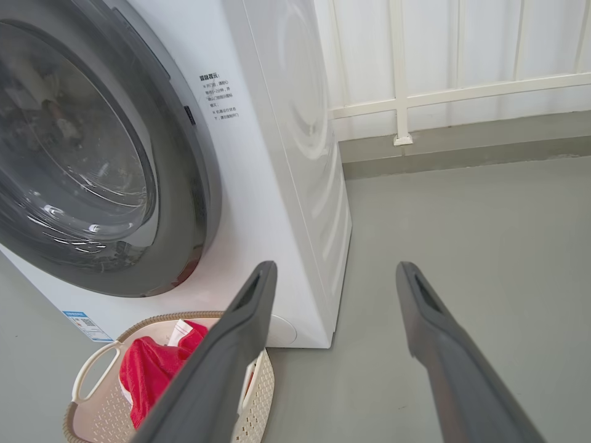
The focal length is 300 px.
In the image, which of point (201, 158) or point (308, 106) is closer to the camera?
point (201, 158)

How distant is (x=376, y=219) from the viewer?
98.8 cm

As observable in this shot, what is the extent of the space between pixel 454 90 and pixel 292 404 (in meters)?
1.235

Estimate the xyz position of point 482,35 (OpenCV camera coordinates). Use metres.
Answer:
(0.684, -0.684, 1.076)

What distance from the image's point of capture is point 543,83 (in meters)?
1.060

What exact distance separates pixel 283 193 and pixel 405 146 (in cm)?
101.1

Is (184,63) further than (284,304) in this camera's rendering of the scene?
No

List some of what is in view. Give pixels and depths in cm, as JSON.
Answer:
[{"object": "white railing", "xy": [488, 90], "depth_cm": 112.8}]

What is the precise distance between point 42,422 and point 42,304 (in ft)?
1.779

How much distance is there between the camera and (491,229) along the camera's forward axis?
0.790 meters

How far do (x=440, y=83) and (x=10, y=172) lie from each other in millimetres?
1323

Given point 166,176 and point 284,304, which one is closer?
point 166,176

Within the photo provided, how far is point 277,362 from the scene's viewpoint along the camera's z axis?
2.002 feet

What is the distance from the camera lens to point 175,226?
42.1cm

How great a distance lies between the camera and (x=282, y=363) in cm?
60.6

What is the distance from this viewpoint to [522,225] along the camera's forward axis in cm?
76.7

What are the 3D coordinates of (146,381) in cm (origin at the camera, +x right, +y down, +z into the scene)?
(-22.7, 24.4, 46.1)

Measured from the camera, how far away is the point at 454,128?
1310 millimetres
